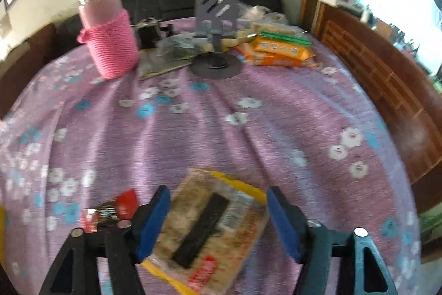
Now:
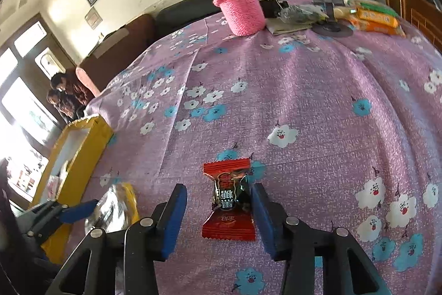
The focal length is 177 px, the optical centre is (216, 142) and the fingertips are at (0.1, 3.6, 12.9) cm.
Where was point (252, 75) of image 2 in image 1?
[103, 159]
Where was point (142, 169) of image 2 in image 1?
[35, 266]
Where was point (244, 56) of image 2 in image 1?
[99, 123]
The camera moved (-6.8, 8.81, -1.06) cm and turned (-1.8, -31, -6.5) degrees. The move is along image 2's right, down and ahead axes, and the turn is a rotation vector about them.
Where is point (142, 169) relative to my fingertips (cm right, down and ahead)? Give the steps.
Same point in image 1: (35, 266)
Lens distortion: too large to triangulate
Depth by eye ≈ 19.3 cm
Right of the camera ≈ -8.8 cm
Down from the camera ≈ 3.1 cm
From the fingertips = (right, down, depth) - fingertips = (-8.8, 3.1, 19.3) - (0.1, 3.6, 12.9) = (-8.9, -0.5, 6.4) cm
Between the fingers? no
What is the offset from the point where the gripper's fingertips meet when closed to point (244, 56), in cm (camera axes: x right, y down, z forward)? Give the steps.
Same point in image 1: (99, 123)
Lens distortion: too large to triangulate
Depth by eye ≈ 24.7 cm
Right of the camera ≈ 4.2 cm
Down from the camera ≈ -13.2 cm
From the fingertips = (right, down, depth) - fingertips = (4.2, -13.2, 24.7) - (0.1, 3.6, 12.9) = (4.1, -16.8, 11.8) cm
Between the fingers? no
